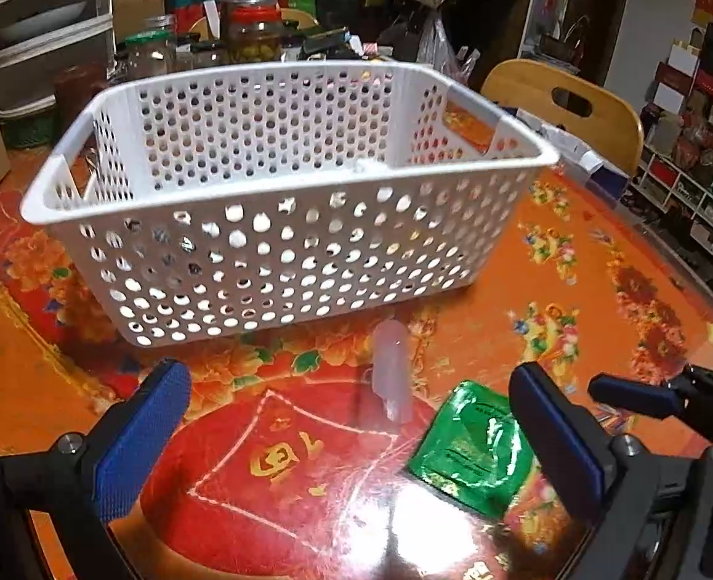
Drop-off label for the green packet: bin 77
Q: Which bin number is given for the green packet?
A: Bin 77
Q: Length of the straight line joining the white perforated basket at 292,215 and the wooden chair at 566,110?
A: 32.2 inches
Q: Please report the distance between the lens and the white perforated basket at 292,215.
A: 6.5 inches
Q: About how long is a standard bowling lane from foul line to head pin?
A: About 18 metres (60 feet)
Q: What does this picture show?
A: It shows a robot gripper over a colourful floral tabletop with a holey plastic basket and a few small items on it.
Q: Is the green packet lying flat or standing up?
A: It is lying flat on the table.
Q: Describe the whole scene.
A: A table with a bright orange and red floral covering holds a white plastic basket full of holes, a shiny green packet and a small translucent object. Dark gripper fingers with blue pads reach in from the bottom edge. Behind the basket are jars, a wooden chair and cluttered shelves.
